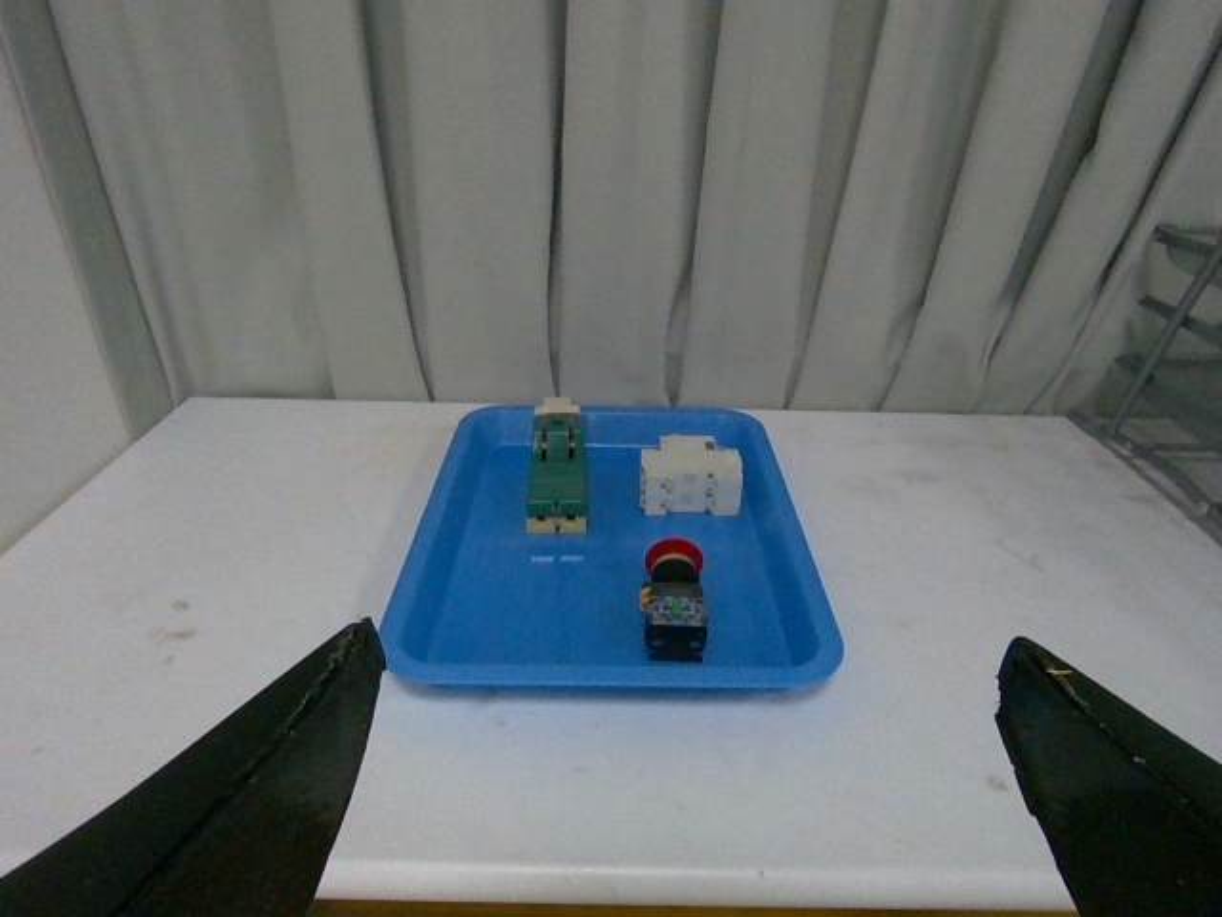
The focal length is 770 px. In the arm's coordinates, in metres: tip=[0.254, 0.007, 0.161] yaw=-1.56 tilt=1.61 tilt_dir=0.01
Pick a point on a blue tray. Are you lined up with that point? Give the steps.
Blue tray: pixel (499, 606)
Going straight down, the gripper lands: below the image
Offset right in the image: about -0.075 m
Offset up in the image: about 0.317 m
Image right, in the arm's axes = (cos(yaw), sin(yaw)) = (cos(-1.56), sin(-1.56)) = (0.011, -1.000)
Image up, in the arm's axes = (-sin(yaw), cos(yaw)) = (1.000, 0.011)
Move = offset right * image right + offset up * image up = -0.075 * (0.011, -1.000) + 0.317 * (1.000, 0.011) = (0.316, 0.078) m
Target = tip + move = (0.254, 0.007) + (0.316, 0.078) = (0.570, 0.085) m
Length of the move = sqrt(0.316^2 + 0.078^2) = 0.325 m
Lined up (within 0.02 m)? 0.325 >= 0.02, so no
